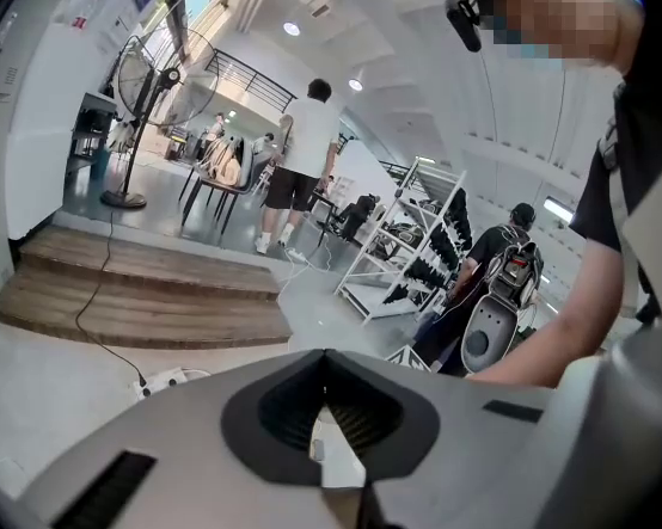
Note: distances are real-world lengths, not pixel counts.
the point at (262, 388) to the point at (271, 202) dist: 1.56 m
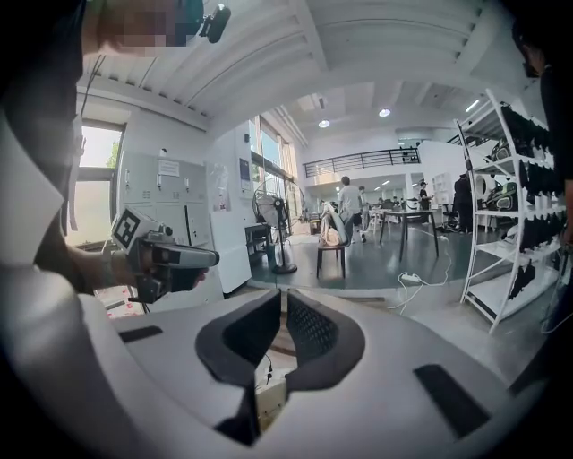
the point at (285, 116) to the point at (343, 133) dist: 2.86 m
